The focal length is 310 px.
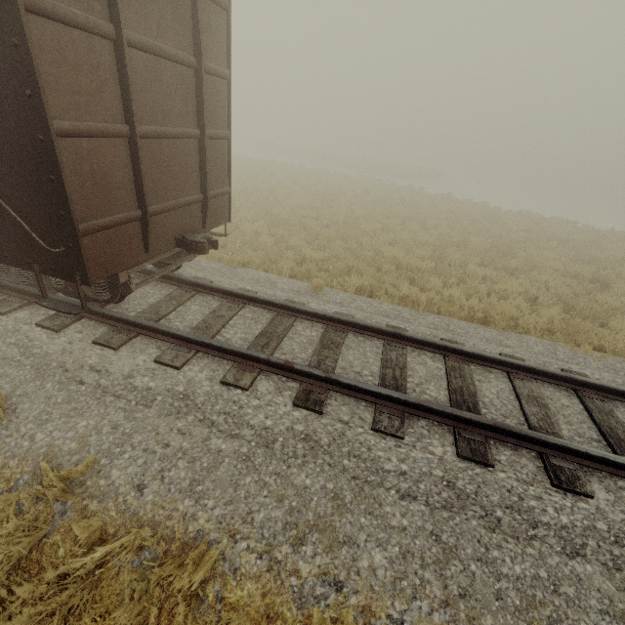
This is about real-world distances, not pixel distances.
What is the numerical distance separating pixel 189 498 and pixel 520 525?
10.6 ft

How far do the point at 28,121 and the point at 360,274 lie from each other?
6994 mm

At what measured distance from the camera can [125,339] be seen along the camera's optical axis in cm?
448

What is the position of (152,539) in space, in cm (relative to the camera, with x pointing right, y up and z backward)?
(-136, -194, -267)

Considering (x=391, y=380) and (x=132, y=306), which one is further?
(x=132, y=306)

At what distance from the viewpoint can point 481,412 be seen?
13.6ft

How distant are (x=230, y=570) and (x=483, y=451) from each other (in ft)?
9.46

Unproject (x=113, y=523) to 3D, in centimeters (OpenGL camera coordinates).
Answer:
(-180, -191, -282)

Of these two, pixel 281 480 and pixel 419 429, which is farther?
pixel 419 429

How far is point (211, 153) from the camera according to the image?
17.2 feet

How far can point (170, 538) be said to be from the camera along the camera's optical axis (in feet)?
9.02

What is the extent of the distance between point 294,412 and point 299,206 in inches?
517

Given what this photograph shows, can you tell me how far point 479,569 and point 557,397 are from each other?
10.1ft

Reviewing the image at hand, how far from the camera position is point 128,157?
12.1 feet

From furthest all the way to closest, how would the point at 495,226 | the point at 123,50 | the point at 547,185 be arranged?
the point at 547,185 > the point at 495,226 > the point at 123,50

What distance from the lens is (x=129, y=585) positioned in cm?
266

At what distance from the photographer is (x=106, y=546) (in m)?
2.52

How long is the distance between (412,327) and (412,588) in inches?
159

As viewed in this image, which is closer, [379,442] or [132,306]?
[379,442]

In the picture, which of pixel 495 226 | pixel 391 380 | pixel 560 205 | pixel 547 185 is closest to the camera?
pixel 391 380

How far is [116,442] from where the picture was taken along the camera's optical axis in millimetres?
3338

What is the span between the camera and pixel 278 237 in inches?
402

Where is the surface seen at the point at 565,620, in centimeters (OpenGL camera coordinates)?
(204, -248, -252)
